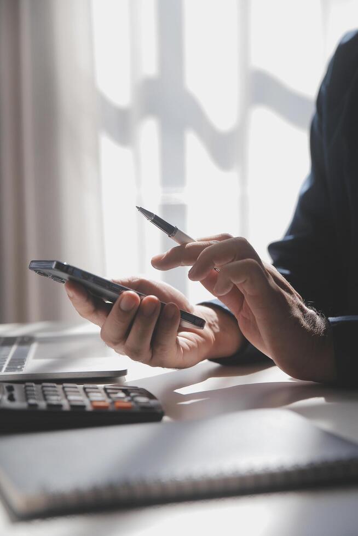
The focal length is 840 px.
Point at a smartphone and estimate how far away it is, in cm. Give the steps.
Location: (97, 285)
Edges: (32, 262), (204, 324)
Size in pixels = √((204 − 32)² + (324 − 262)²) = 183 px
Actual size ≈ 13.4 cm
Depth = focal length × actual size ÷ size in pixels = 840 × 13.4 ÷ 183 = 61.5 cm
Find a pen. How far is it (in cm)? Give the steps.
Location: (168, 228)
Edges: (136, 207), (218, 269)
Size in pixels = √((218 − 136)² + (269 − 207)²) = 103 px
Actual size ≈ 8.6 cm
Depth = focal length × actual size ÷ size in pixels = 840 × 8.6 ÷ 103 = 70.1 cm
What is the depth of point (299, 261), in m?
0.851
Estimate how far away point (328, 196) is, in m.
0.910
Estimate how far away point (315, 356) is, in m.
0.650
